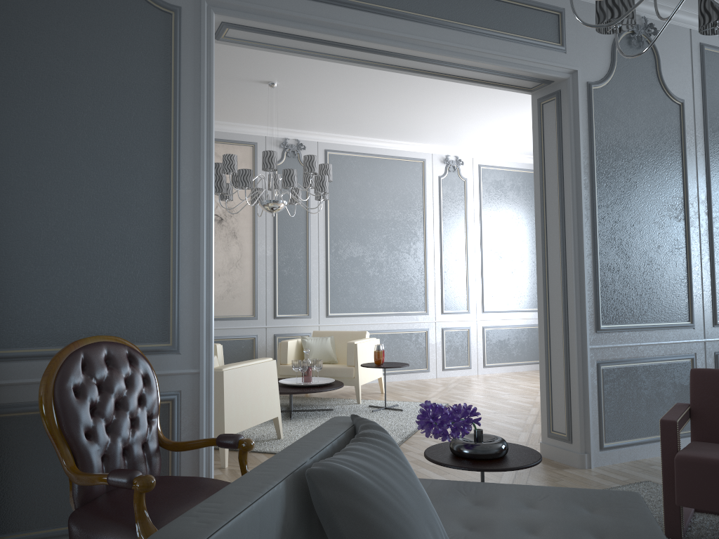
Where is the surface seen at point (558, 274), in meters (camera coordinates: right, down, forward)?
(1.15, 0.09, 3.60)

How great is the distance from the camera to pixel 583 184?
3.52 meters

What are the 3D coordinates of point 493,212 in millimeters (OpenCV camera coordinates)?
(1681, -580, 7783)

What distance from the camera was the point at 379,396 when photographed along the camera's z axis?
19.6 ft

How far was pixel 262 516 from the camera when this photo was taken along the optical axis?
886mm

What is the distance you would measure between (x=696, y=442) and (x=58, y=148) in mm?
2823

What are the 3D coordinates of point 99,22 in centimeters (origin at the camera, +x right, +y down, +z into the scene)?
(-103, -94, 247)

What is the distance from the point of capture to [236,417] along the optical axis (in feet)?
12.1

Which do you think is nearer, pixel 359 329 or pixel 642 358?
pixel 642 358

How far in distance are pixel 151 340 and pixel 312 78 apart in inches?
126

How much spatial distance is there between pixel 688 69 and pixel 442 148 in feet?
12.0

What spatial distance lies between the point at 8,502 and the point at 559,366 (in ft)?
9.10

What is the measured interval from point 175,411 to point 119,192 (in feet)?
2.96

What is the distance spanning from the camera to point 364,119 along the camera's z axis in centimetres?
628

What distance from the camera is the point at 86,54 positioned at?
2.44 meters

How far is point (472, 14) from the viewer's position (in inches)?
129

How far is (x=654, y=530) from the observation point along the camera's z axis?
1544 millimetres

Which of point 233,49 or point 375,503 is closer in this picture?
point 375,503

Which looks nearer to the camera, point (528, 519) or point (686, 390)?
point (528, 519)

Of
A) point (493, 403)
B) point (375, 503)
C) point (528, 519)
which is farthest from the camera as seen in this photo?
point (493, 403)

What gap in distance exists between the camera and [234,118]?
6.20m

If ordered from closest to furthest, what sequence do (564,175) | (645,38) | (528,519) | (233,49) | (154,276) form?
(528,519), (154,276), (564,175), (645,38), (233,49)

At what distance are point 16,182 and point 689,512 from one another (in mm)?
3011
